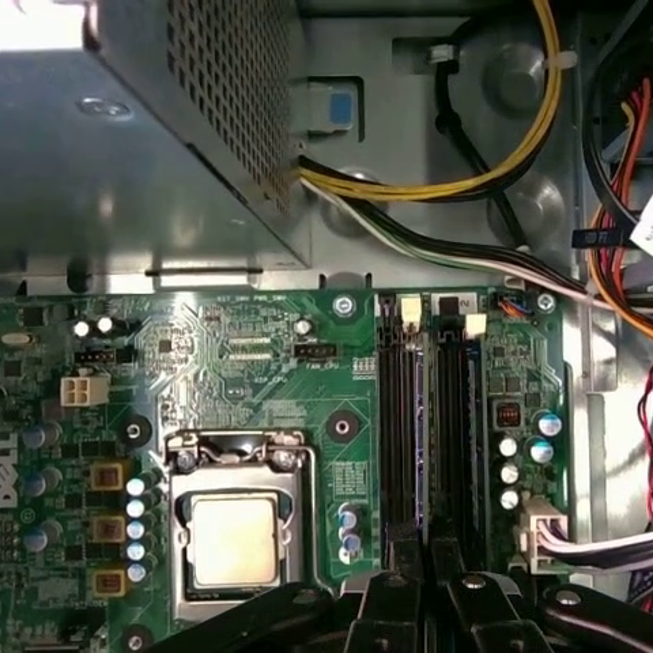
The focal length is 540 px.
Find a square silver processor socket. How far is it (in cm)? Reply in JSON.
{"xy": [231, 551], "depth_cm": 18.5}
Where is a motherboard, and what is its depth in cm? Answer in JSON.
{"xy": [177, 455], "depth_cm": 18.9}
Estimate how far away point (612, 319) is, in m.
0.199
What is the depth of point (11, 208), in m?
0.113
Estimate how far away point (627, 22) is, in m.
0.181
